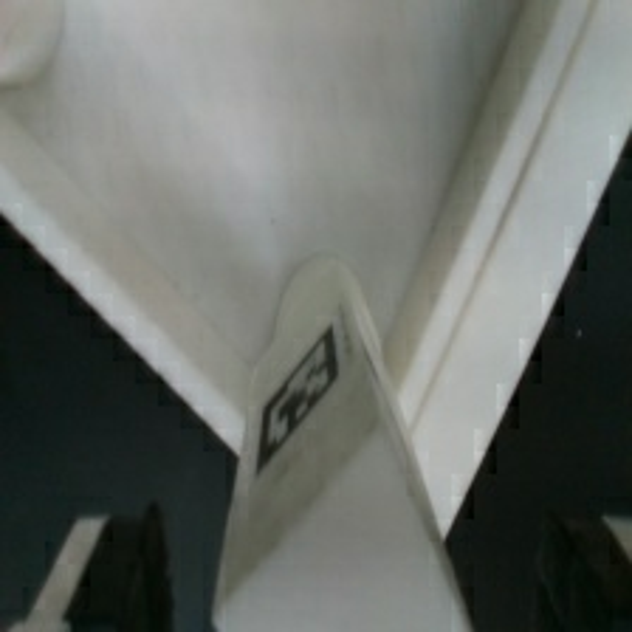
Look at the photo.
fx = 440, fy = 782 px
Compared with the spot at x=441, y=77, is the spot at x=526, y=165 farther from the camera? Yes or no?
No.
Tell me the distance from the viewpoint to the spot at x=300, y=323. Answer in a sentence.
Its depth is about 4.9 inches.
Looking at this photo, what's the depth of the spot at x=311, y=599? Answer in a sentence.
It's roughly 2.6 inches from the lens.
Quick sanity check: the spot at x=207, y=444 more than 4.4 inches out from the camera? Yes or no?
Yes.
